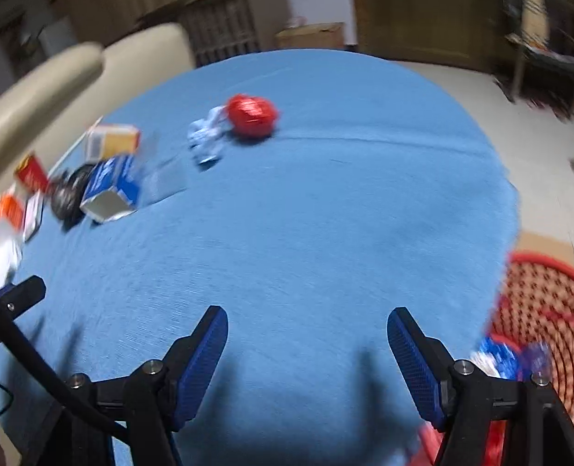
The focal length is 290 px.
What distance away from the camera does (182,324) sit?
0.187 metres

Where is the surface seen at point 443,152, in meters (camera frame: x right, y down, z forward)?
(0.154, -0.080, 0.244)

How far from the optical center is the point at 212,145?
0.296 meters

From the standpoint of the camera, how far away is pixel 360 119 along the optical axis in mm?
309

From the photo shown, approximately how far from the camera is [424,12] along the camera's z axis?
62.46 inches

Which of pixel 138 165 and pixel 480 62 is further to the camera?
pixel 480 62

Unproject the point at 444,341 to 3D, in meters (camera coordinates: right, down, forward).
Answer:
(0.091, 0.064, 0.139)

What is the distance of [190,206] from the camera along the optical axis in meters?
0.268

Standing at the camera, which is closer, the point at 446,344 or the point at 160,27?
the point at 446,344

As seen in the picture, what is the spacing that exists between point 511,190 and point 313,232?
200 mm

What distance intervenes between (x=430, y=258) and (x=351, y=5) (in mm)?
2526

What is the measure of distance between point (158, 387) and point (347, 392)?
0.108m

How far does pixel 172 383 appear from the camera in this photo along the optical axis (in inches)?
2.67

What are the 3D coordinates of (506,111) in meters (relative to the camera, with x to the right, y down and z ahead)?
(1.407, -0.800, 1.306)

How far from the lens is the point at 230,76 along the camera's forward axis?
0.520 metres

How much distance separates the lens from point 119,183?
274mm

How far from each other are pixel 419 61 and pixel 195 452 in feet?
8.999

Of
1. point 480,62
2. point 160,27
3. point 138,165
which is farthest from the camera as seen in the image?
point 480,62

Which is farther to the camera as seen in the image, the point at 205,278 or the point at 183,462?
the point at 205,278

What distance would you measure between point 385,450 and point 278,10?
2.544m

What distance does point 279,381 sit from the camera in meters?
0.150

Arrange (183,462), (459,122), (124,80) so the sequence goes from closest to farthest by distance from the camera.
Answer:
(183,462) → (459,122) → (124,80)

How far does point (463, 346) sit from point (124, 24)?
403.7cm
